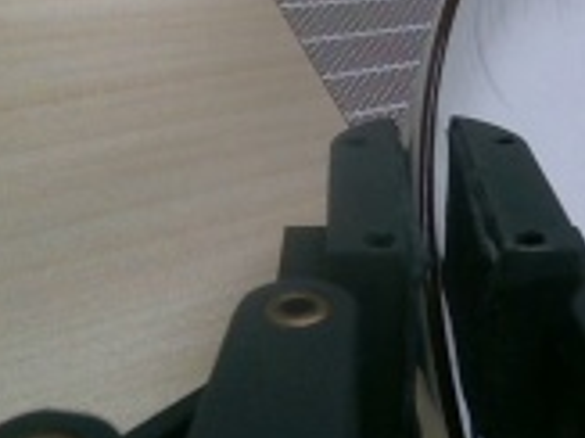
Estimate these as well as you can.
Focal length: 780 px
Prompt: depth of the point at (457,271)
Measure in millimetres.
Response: ~88mm

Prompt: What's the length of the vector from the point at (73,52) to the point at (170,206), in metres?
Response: ~0.04m

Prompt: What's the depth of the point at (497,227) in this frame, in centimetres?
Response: ~8cm

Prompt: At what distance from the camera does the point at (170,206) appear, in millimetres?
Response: ~167mm

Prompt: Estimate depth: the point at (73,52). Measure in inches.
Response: ~7in

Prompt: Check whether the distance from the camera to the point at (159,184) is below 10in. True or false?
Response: true

